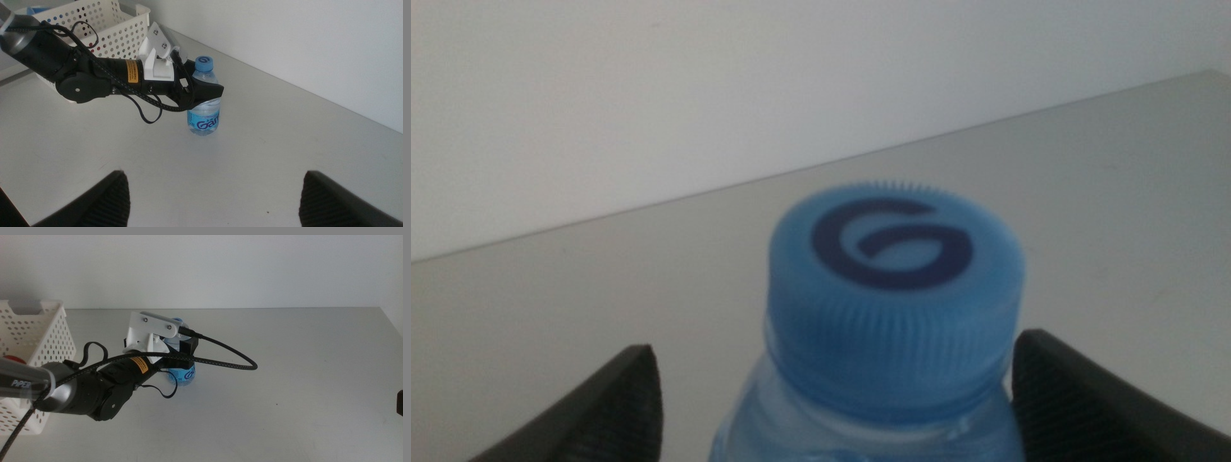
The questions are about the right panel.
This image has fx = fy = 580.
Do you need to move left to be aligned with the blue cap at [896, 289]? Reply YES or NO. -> NO
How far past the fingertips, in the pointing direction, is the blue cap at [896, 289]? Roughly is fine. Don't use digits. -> seven inches
